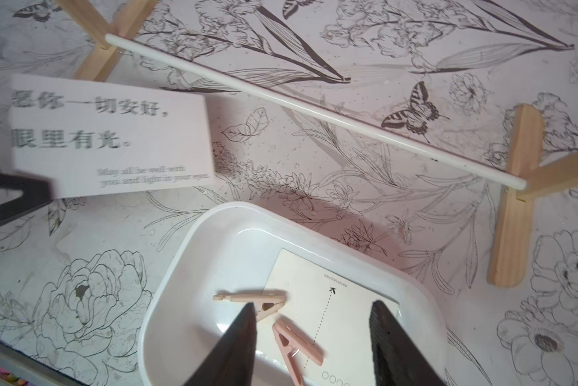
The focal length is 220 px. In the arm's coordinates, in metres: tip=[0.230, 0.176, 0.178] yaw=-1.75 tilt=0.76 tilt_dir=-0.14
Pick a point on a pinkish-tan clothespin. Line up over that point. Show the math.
Pinkish-tan clothespin: pixel (291, 338)
Where the gripper would land: (319, 281)
Error right in the picture ≈ -0.029 m
Error up in the picture ≈ -0.051 m
Picture right, in the arm's axes = (cos(yaw), sin(yaw)) = (cos(-1.75), sin(-1.75)) = (-0.178, -0.984)
Picture up, in the arm's axes = (-sin(yaw), cos(yaw)) = (0.984, -0.178)
Move = error right * picture right + error up * picture up = -0.029 * (-0.178, -0.984) + (-0.051) * (0.984, -0.178) = (-0.045, 0.038) m
Goal = tip + move = (0.230, 0.176) + (-0.045, 0.038) = (0.185, 0.214) m
Length of the move = sqrt((-0.045)^2 + 0.038^2) = 0.059 m
Already lined up (within 0.02 m)? 0.059 >= 0.02, so no
